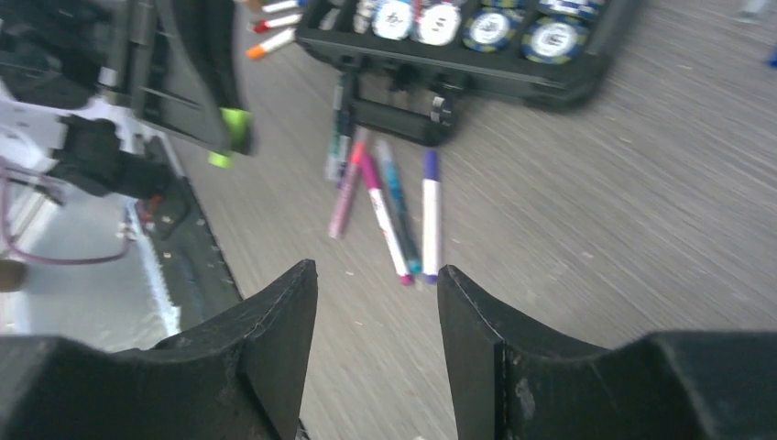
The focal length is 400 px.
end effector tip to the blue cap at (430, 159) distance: 9 in.
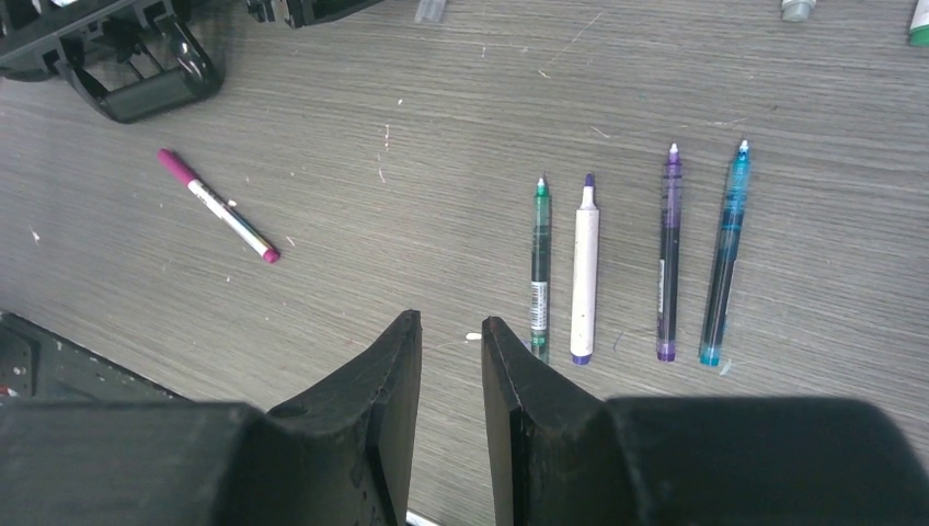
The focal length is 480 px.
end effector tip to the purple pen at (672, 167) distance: 7 in.
